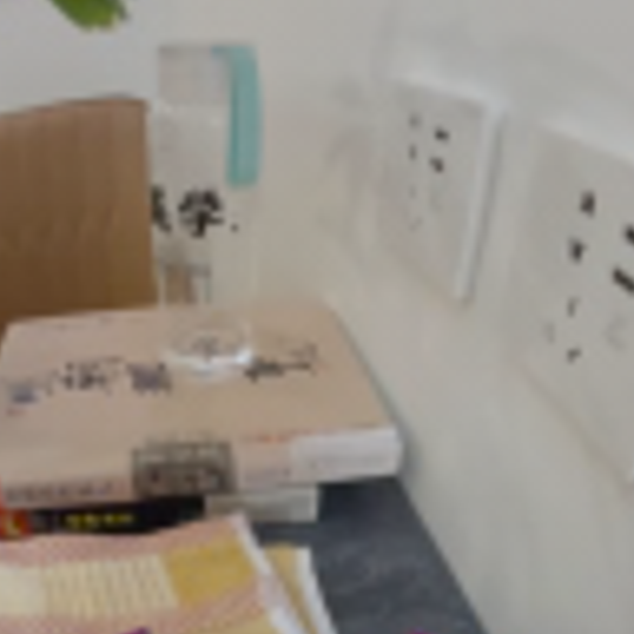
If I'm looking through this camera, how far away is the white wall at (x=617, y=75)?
Approximately 5.8 inches.
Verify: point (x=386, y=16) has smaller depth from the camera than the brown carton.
yes
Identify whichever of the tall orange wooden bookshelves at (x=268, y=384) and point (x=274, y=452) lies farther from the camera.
I don't see the tall orange wooden bookshelves anywhere in the frame.
